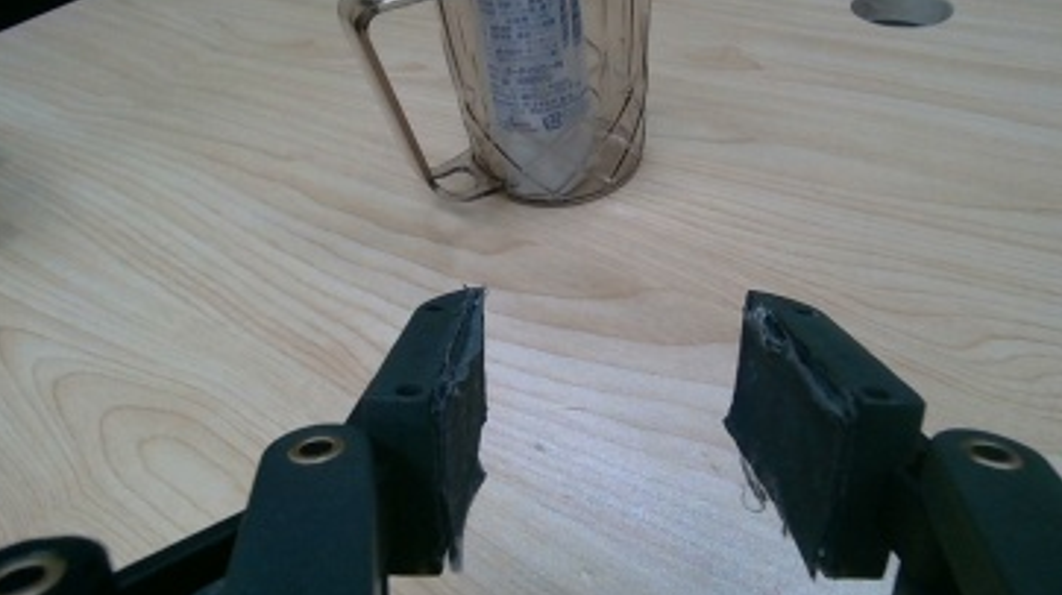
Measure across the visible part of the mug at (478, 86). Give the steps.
Actual size ≈ 9.5 cm
Opposite edges: (374, 86), (646, 86)
Size in pixels = 646 - 374 = 272 px
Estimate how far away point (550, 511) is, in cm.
16.5
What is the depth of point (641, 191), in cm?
25.1
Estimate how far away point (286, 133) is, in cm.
31.1
